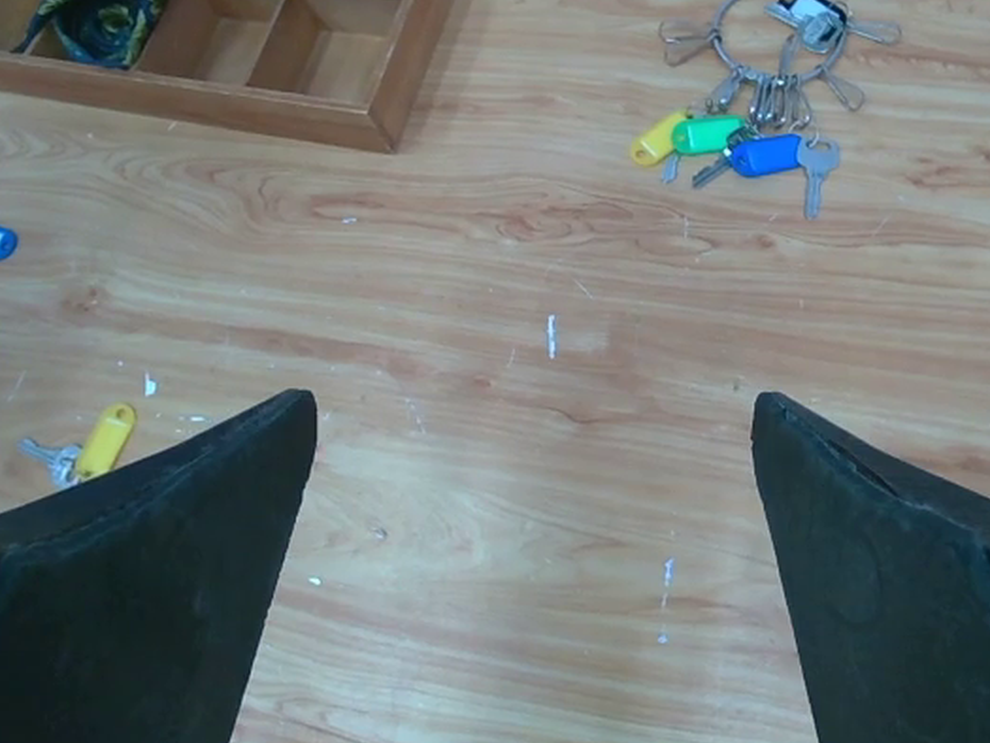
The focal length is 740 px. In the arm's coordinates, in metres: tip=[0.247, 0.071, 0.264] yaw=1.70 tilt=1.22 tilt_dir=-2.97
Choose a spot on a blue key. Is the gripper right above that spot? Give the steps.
Blue key: at (762, 157)
Spot straight below the gripper: (609, 517)
Error right in the picture ≈ 0.096 m
Error up in the picture ≈ 0.206 m
Picture right, in the arm's axes = (cos(yaw), sin(yaw)) = (cos(1.70), sin(1.70)) = (-0.129, 0.992)
Picture up, in the arm's axes = (-sin(yaw), cos(yaw)) = (-0.992, -0.129)
Move = error right × picture right + error up × picture up = 0.096 × (-0.129, 0.992) + 0.206 × (-0.992, -0.129) = (-0.217, 0.069) m
Goal = tip + move = (0.247, 0.071) + (-0.217, 0.069) = (0.030, 0.140) m
Distance to move = √((-0.217)² + 0.069²) = 0.228 m
Lined up (within 0.02 m)? 0.228 ≥ 0.02, so no
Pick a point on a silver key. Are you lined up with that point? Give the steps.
Silver key: at (817, 153)
Spot straight below the gripper: (609, 517)
Error right in the picture ≈ 0.129 m
Error up in the picture ≈ 0.208 m
Picture right, in the arm's axes = (cos(yaw), sin(yaw)) = (cos(1.70), sin(1.70)) = (-0.129, 0.992)
Picture up, in the arm's axes = (-sin(yaw), cos(yaw)) = (-0.992, -0.129)
Move = error right × picture right + error up × picture up = 0.129 × (-0.129, 0.992) + 0.208 × (-0.992, -0.129) = (-0.223, 0.101) m
Goal = tip + move = (0.247, 0.071) + (-0.223, 0.101) = (0.024, 0.172) m
Distance to move = √((-0.223)² + 0.101²) = 0.245 m
Lined up (within 0.02 m)? 0.245 ≥ 0.02, so no
